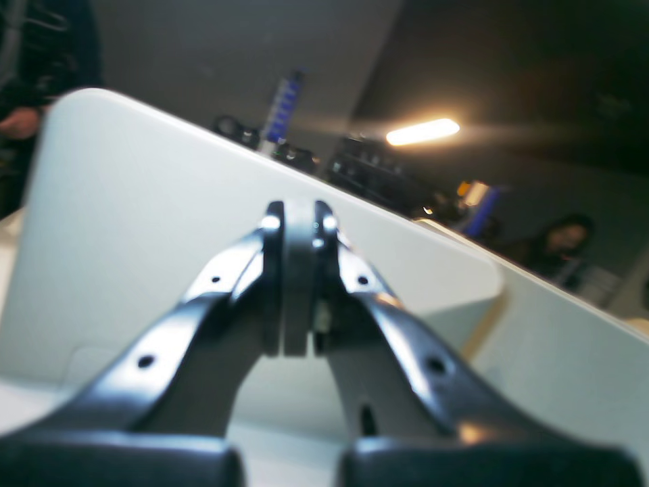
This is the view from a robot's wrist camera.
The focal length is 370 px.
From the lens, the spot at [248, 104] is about 308 cm away.
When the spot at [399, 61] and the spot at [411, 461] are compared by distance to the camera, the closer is the spot at [411, 461].
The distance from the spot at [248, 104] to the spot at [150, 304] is 288 cm.
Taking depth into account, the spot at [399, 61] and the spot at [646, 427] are 341 cm apart.
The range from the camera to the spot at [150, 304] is 52 cm.
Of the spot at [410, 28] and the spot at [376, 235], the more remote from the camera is the spot at [410, 28].
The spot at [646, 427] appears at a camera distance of 50 cm.
